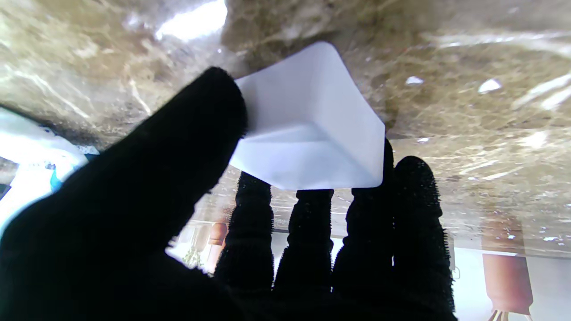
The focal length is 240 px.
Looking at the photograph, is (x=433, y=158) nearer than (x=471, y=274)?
Yes

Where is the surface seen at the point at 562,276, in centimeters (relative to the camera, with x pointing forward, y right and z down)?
(43.9, 50.8, 20.8)

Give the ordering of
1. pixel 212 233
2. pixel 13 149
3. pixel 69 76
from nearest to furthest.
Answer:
pixel 69 76, pixel 13 149, pixel 212 233

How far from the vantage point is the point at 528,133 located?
0.103 metres

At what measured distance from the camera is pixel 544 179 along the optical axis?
14.0 centimetres

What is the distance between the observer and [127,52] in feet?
0.315

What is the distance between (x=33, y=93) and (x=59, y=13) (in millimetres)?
91

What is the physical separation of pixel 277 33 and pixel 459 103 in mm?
74

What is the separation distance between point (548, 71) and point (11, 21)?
0.188 meters

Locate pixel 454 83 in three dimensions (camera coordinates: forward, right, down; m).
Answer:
(0.085, 0.058, -0.028)

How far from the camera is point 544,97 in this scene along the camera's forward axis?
0.084 meters

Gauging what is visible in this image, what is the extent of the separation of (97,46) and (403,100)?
0.404 feet

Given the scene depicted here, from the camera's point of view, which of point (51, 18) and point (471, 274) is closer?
point (51, 18)

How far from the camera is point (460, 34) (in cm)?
6.8

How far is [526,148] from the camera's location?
0.114 m

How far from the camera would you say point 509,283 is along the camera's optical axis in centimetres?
47.4

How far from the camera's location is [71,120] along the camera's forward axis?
0.546 ft
